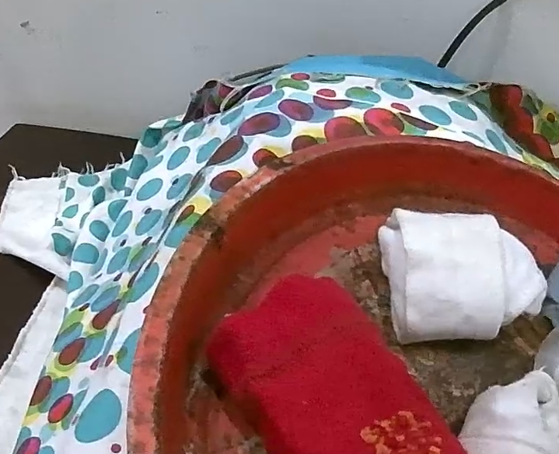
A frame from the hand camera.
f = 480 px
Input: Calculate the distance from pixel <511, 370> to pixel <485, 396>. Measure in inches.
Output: roughly 2 in
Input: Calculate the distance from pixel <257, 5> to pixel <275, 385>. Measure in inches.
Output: roughly 15 in
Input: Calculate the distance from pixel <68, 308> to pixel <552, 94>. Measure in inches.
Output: roughly 18 in
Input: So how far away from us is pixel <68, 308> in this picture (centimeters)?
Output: Its depth is about 31 cm.
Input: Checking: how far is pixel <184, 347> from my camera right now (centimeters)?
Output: I'd estimate 17 cm.
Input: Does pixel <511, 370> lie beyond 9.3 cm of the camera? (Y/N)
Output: Y
